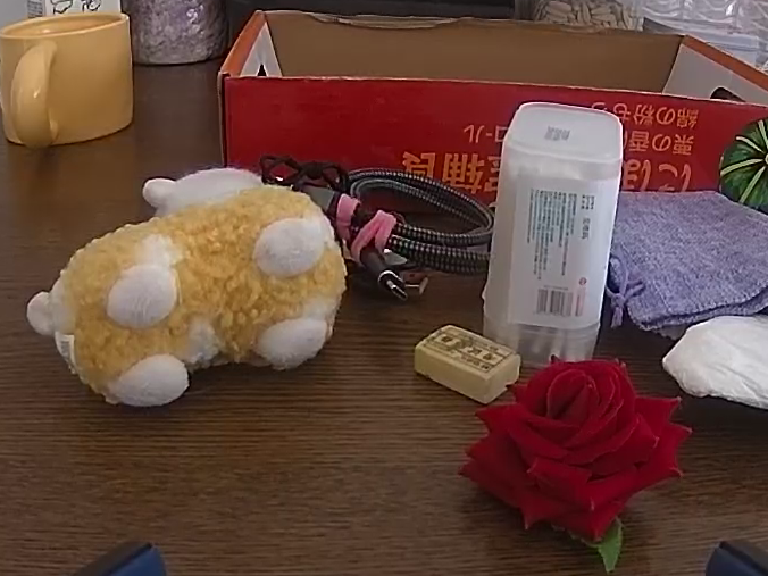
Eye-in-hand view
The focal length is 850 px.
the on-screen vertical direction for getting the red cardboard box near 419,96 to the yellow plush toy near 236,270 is down
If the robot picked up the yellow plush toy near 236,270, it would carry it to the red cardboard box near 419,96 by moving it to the right in the frame.
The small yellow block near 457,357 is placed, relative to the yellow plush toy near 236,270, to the right in this shot.
